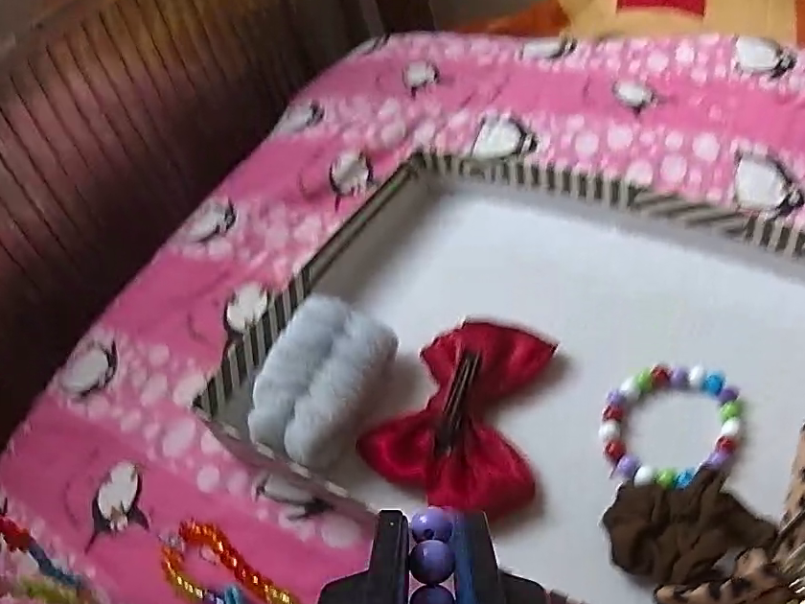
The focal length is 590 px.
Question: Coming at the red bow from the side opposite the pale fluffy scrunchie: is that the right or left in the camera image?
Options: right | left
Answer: right

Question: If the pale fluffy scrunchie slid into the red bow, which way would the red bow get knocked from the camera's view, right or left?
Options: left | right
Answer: right

